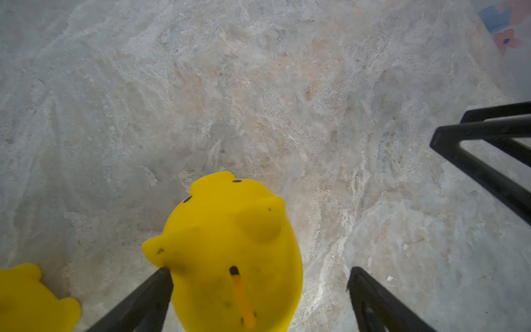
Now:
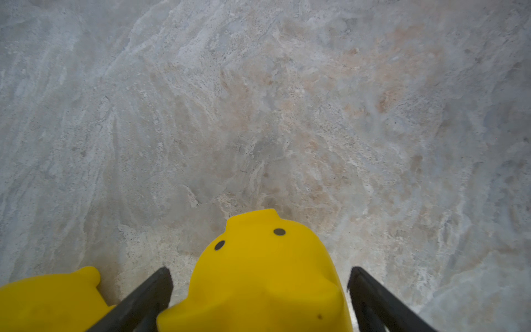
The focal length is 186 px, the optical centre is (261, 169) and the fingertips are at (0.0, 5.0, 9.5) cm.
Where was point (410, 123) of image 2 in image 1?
[327, 108]
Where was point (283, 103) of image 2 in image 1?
[232, 91]
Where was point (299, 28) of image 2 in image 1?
[242, 33]
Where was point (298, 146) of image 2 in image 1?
[248, 126]
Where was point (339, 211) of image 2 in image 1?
[284, 175]
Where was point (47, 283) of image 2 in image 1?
out of view
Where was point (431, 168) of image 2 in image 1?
[343, 139]
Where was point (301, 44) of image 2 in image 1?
[244, 45]
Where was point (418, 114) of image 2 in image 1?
[332, 102]
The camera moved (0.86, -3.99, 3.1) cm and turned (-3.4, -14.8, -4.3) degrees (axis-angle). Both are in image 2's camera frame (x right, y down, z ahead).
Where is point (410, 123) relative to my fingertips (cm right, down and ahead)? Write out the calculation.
Match in image 1: (327, 108)
Lens distortion: small, but non-square pixels can throw off triangulation
Depth by eye: about 18.6 cm
Right of the camera: about 14.9 cm
Down from the camera: about -4.3 cm
Offset = (right, down, depth) - fingertips = (14.9, -4.3, 18.6) - (0.0, 5.0, 9.5) = (14.9, -9.3, 9.1) cm
Between the fingers? no
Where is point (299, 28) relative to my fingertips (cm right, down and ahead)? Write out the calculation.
Match in image 1: (242, 33)
Lens distortion: small, but non-square pixels can throw off triangulation
Depth by eye: about 20.8 cm
Right of the camera: about 4.3 cm
Down from the camera: about -14.7 cm
Offset = (right, down, depth) - fingertips = (4.3, -14.7, 20.8) - (0.0, 5.0, 9.5) = (4.3, -19.7, 11.3) cm
Between the fingers? no
